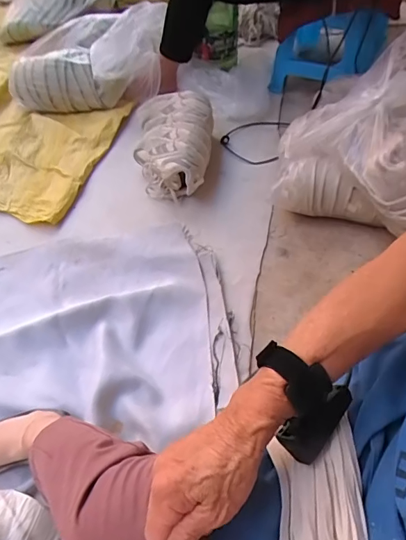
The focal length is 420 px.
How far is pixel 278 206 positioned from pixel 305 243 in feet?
0.38

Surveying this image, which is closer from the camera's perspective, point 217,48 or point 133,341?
point 133,341

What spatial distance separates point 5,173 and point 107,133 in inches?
12.73

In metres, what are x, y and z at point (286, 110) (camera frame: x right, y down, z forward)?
(0.288, -0.555, 1.448)

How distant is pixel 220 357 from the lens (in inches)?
32.55

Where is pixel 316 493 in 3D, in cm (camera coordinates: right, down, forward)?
(9.3, 18.4, 34.3)

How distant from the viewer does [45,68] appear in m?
1.33

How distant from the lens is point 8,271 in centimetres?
100.6

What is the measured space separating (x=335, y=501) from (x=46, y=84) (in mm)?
1415

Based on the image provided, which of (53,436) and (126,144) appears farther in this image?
(126,144)

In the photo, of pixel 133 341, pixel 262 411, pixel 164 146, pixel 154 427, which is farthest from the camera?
pixel 164 146

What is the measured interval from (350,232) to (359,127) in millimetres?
262

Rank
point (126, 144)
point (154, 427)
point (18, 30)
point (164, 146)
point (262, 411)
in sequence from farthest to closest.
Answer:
point (18, 30) → point (126, 144) → point (164, 146) → point (154, 427) → point (262, 411)

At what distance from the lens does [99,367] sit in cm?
79.1

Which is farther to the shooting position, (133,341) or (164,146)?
(164,146)

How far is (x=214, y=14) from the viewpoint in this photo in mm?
1382

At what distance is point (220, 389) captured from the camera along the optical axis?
31.02 inches

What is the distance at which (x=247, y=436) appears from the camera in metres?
0.30

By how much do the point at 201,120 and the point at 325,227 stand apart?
43.5 centimetres

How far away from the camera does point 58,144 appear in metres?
1.28

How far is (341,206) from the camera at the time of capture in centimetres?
98.8

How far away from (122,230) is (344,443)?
799 millimetres

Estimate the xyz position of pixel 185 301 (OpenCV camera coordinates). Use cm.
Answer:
(-3.7, 6.9, 90.8)
